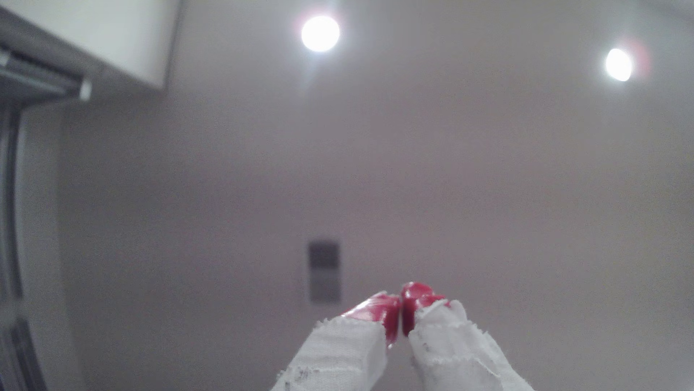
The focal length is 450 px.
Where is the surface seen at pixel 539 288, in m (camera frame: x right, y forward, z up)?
(0.407, 0.959, -0.196)

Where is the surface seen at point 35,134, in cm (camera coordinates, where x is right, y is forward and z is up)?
(-111.7, 107.1, 23.8)

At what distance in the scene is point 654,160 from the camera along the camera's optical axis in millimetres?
908

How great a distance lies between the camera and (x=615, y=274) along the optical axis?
3.066ft

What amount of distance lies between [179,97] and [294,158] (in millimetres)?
357

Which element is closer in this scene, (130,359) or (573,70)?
(573,70)

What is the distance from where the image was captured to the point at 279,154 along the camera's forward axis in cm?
100.7

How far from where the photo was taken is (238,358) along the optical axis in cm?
104.5

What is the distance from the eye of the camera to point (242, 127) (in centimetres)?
101.2

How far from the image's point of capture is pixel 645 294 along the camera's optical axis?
3.039 ft

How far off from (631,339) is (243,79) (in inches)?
47.54

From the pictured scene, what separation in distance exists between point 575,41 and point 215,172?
944 mm

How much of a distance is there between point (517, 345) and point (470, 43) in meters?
0.72

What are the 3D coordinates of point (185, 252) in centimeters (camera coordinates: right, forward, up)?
(-45.1, 104.5, -12.0)

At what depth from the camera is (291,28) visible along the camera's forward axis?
986 mm

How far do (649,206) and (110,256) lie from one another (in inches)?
57.94

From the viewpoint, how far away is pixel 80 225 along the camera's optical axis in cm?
108.6

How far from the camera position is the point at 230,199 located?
3.363 ft

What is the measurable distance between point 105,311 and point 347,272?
0.77 metres
